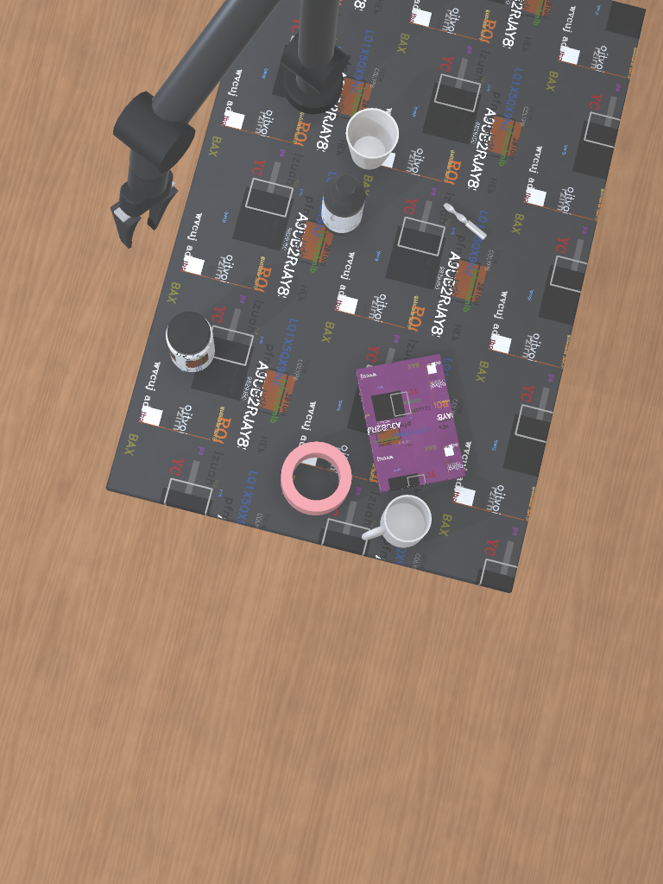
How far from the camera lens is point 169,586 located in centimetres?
325.3

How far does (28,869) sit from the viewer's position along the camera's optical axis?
3143mm

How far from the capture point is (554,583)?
3.289 metres

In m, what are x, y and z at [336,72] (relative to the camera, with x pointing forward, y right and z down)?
(2.481, 0.008, -0.593)

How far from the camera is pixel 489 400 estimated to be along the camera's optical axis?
251.5 cm

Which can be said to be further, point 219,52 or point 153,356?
point 153,356

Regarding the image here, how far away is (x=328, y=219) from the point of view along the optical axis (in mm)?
2499

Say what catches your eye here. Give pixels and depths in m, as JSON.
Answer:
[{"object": "cup", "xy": [371, 137], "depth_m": 2.580}, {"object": "jar", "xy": [190, 342], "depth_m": 2.381}]

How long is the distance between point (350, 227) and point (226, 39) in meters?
0.555

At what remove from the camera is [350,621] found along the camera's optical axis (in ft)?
10.684

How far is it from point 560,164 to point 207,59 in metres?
0.786

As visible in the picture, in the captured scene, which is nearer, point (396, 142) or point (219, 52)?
point (219, 52)

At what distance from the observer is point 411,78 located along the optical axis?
260.5 centimetres

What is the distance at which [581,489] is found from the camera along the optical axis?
3.326m

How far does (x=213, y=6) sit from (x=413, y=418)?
1429mm

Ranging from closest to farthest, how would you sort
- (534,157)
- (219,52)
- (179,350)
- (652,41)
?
(219,52) < (179,350) < (534,157) < (652,41)

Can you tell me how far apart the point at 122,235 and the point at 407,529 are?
25.61 inches

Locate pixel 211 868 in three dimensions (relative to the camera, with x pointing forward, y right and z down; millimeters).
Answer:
(3158, -246, 872)
